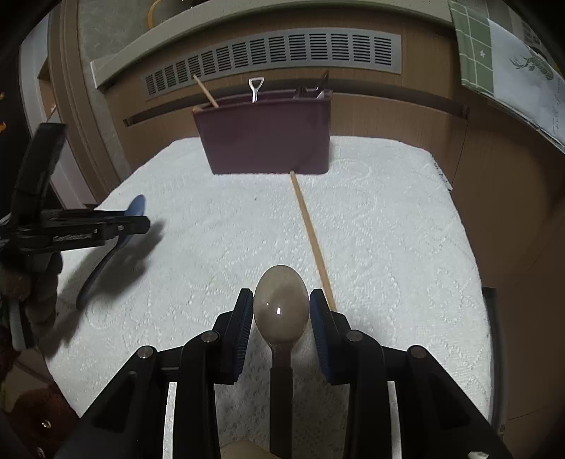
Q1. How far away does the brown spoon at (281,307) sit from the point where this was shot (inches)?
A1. 4.5 in.

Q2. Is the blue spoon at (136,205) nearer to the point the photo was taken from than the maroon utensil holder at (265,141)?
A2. yes

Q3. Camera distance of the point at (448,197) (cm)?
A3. Roughly 22.0 cm from the viewpoint.

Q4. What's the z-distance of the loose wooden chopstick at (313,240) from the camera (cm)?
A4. That's 19.8 cm.

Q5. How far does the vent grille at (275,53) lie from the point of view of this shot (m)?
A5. I'd say 0.288 m.

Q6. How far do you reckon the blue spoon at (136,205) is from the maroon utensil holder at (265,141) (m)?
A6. Just about 0.173 m.

